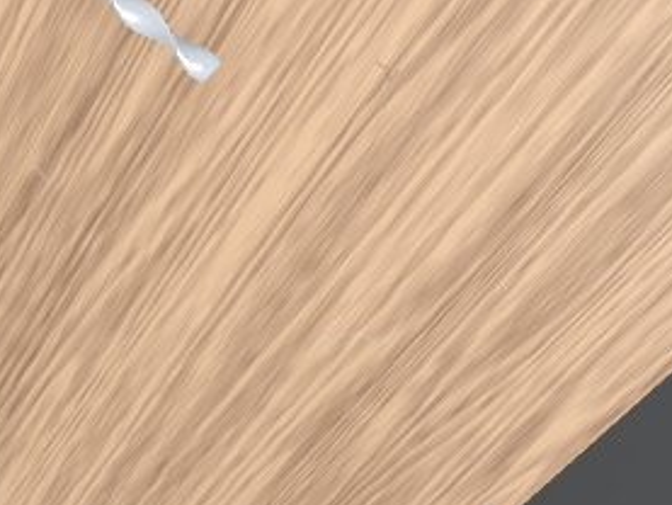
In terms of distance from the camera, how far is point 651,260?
210 mm

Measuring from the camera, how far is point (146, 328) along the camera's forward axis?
215 millimetres

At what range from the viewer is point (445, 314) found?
216 millimetres

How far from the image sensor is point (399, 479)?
0.818 ft

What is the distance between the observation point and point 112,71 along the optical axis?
6.91 inches

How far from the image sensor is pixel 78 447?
23.8 cm
